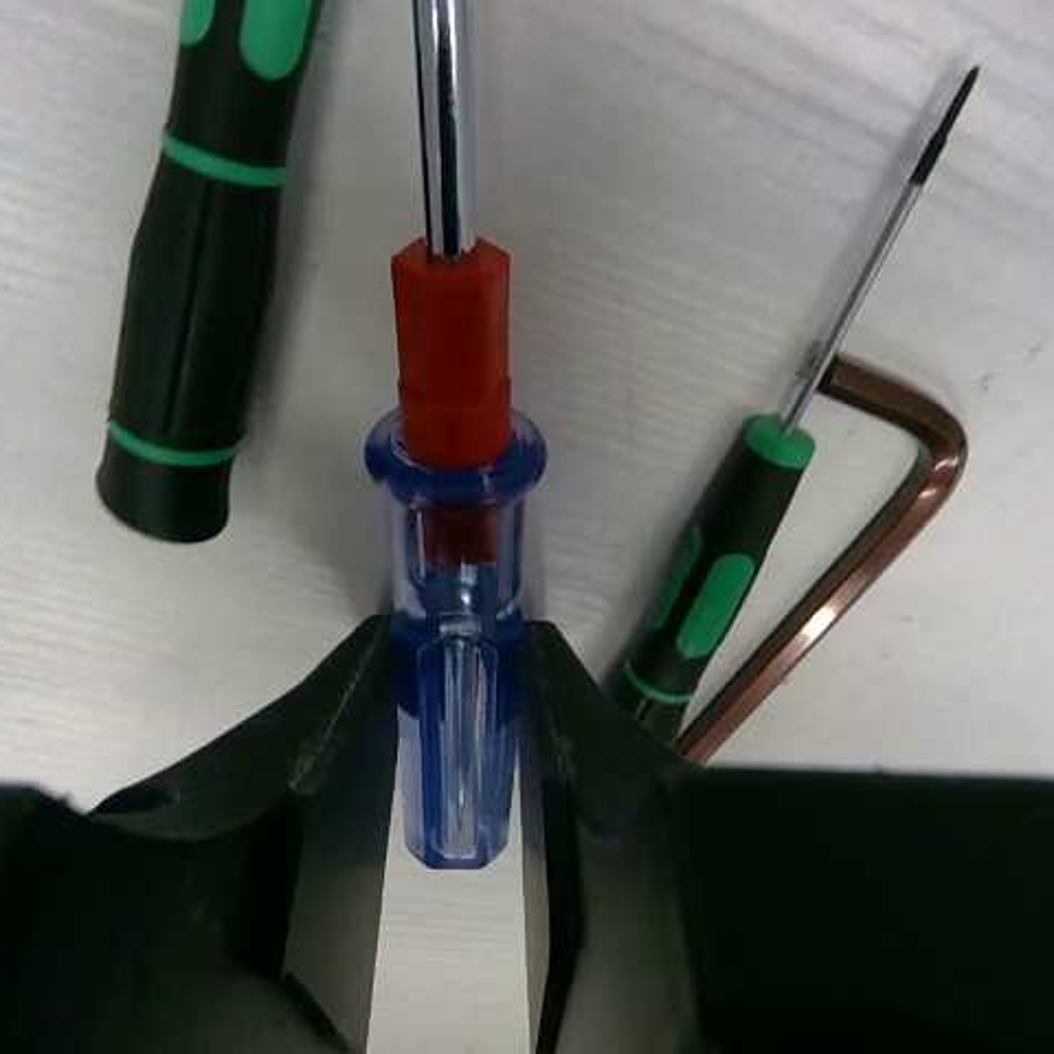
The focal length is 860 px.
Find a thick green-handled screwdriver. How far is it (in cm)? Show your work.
Location: (200, 279)
Edges: (133, 252), (272, 275)
Span in the image = sqrt((272 - 133)^2 + (275 - 252)^2) = 141 px
Real span ≈ 1.5 cm
Distance = focal length * real span / span in the image = 860 * 1.5 / 141 = 9.1 cm
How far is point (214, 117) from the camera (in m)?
0.086
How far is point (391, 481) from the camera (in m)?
0.108
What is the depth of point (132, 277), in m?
0.097
